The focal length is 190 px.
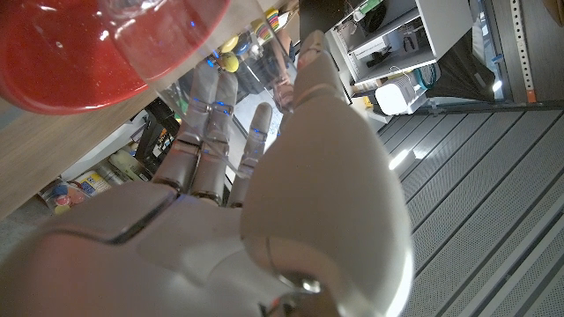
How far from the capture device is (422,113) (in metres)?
2.453

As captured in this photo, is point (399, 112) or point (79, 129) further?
point (399, 112)

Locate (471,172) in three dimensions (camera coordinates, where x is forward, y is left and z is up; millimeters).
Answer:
(1541, -1530, -66)

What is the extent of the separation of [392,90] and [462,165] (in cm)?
82.8

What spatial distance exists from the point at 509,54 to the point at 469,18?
0.394 meters

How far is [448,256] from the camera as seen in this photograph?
1.236m

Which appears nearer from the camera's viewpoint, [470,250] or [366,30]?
[470,250]

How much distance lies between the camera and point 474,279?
42.97 inches

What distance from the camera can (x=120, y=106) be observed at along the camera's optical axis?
1.138 ft

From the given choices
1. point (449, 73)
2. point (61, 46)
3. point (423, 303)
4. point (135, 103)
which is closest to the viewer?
point (61, 46)

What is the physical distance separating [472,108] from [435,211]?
4.016ft

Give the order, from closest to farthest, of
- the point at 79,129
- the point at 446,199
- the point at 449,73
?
the point at 79,129
the point at 446,199
the point at 449,73

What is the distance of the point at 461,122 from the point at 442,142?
277 mm

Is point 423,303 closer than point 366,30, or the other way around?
point 423,303

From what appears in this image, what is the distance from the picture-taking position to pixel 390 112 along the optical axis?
6.630 feet

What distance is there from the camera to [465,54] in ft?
5.652

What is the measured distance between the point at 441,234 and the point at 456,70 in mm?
1472

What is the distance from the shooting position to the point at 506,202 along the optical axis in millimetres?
1265

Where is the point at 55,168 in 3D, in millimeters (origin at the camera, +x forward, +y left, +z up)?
(369, 422, -10)

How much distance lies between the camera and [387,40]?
1881 mm

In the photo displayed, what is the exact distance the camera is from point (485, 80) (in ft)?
5.650

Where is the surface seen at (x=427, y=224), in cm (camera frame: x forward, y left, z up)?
(146.1, -112.0, -42.2)
